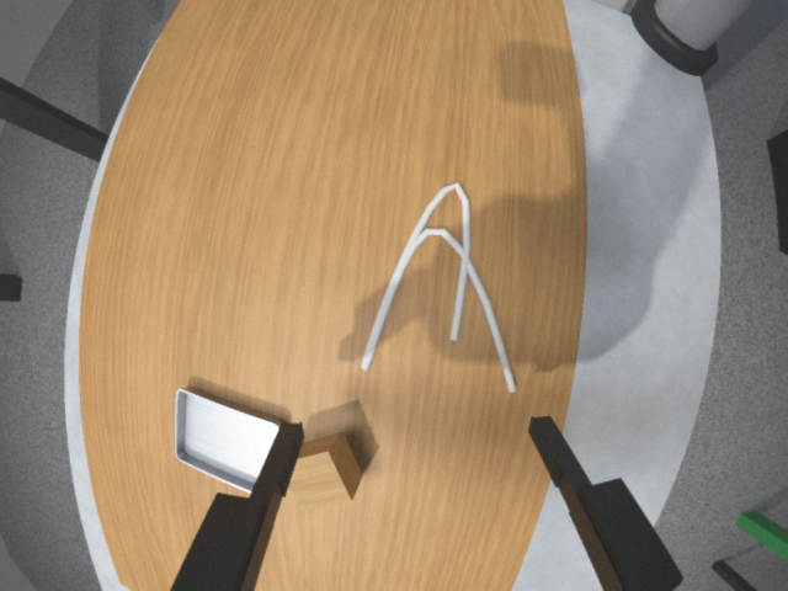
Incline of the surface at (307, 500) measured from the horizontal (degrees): 0
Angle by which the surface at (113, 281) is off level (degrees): 0
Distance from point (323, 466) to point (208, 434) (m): 0.097
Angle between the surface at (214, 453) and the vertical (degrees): 90
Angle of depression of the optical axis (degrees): 84
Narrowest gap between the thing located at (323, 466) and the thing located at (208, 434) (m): 0.008
